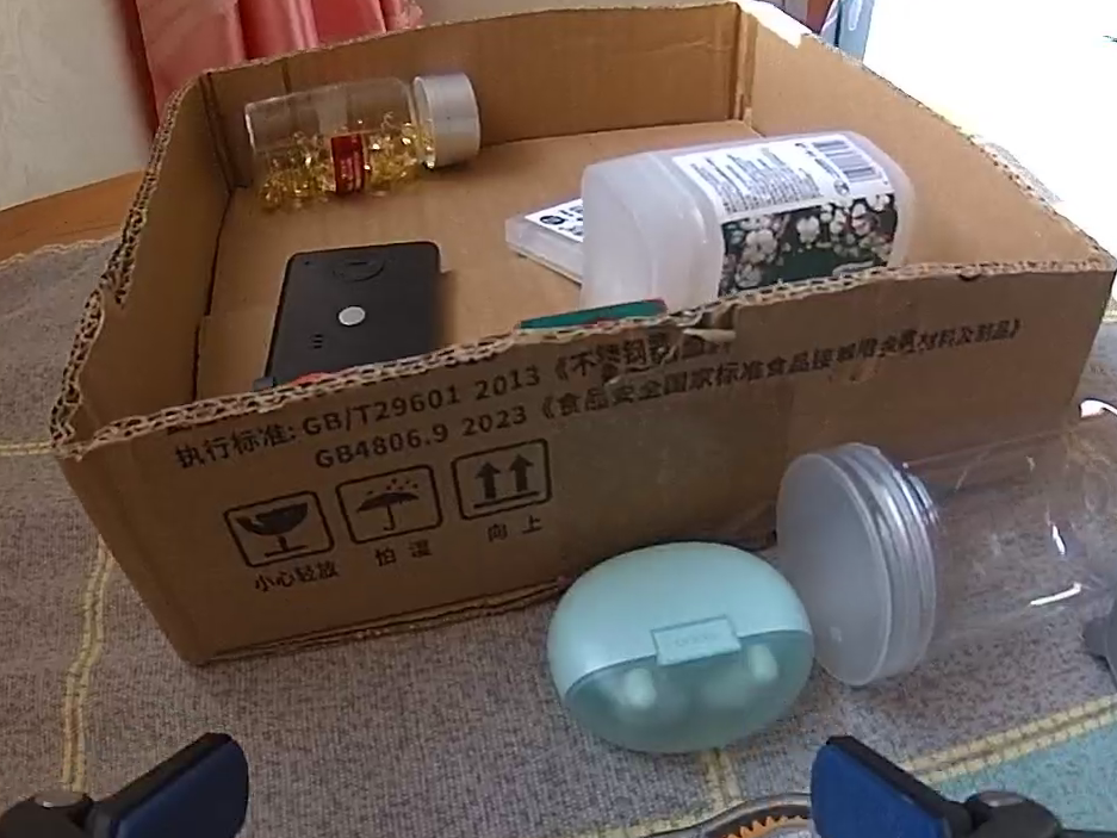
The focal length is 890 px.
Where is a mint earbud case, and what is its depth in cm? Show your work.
Position in the image: (678, 646)
Endpoints: (550, 668), (809, 627)
Size in the image = √((809 − 550)² + (668 − 627)²) = 262 px
Physical size ≈ 5.8 cm
Distance = focal length × physical size ÷ size in the image = 890 × 5.8 ÷ 262 = 19.7 cm
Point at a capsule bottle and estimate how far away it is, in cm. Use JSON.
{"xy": [362, 134], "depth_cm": 31.5}
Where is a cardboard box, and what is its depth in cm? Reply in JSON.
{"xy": [422, 497], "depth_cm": 18.3}
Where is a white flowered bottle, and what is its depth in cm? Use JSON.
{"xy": [750, 211], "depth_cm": 19.8}
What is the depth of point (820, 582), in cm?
19.4
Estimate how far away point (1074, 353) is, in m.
0.197
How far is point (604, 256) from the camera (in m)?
0.223
